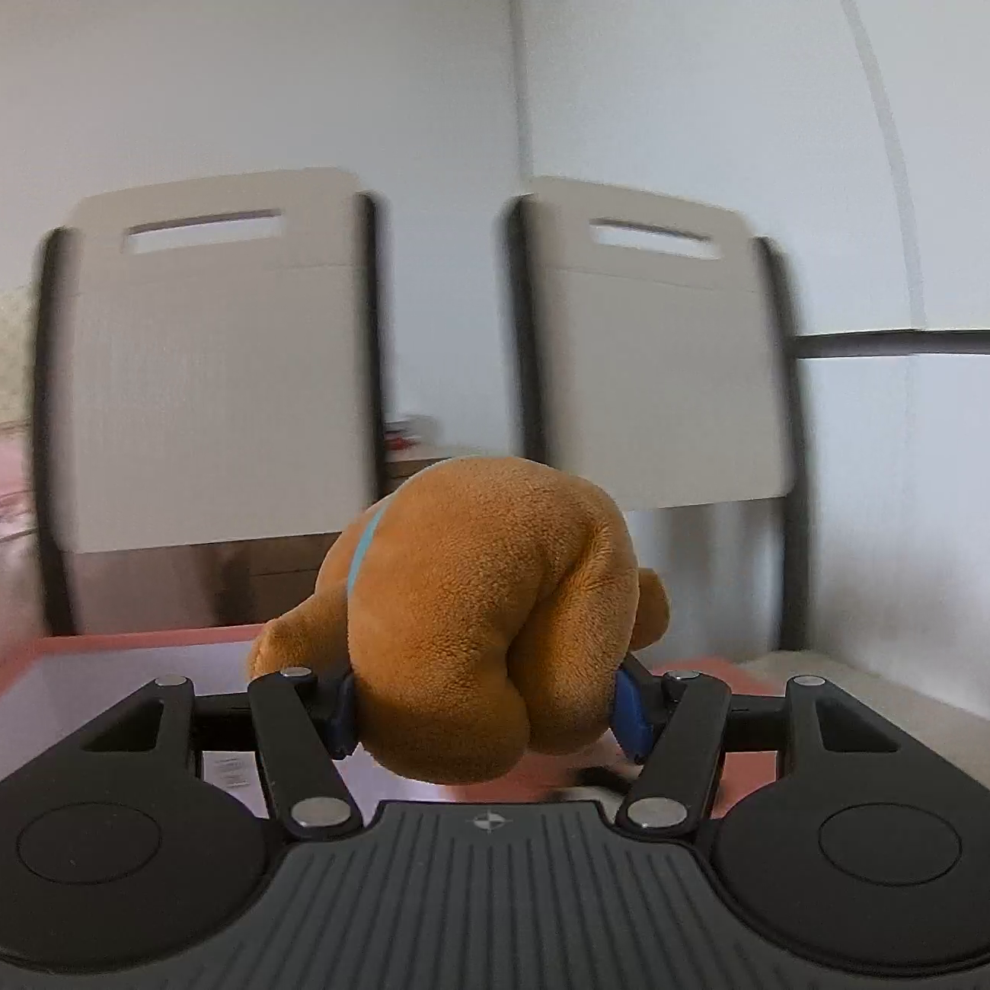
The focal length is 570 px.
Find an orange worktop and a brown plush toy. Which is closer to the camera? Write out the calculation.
Orange worktop: pixel (137, 648), depth ≈ 39.2 cm
Brown plush toy: pixel (487, 610), depth ≈ 11.0 cm
Compare the depths: 11.0 < 39.2
Closer to the camera: brown plush toy
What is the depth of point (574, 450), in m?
0.509
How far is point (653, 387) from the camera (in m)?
0.532
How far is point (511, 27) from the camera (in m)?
1.264
